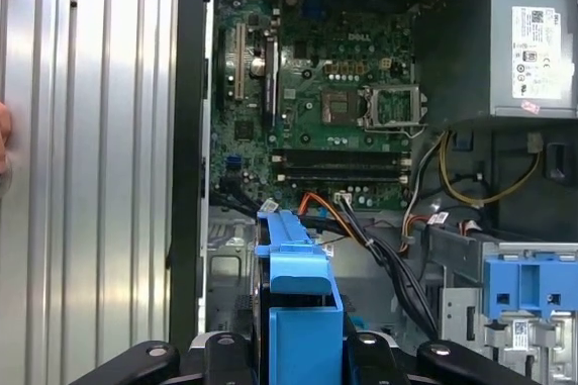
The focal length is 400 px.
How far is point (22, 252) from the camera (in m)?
0.46
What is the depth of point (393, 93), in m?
0.47
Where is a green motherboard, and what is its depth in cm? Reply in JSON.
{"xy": [316, 111], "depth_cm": 46.6}
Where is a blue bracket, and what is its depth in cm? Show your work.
Pixel: (541, 285)
Endpoints: (535, 255), (535, 314)
Size in pixels = 314 - 255 = 59 px
Actual size ~ 4.8 cm
Distance from the camera = focal length * actual size / size in pixels = 400 * 4.8 / 59 = 32.5 cm
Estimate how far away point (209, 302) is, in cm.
46.8
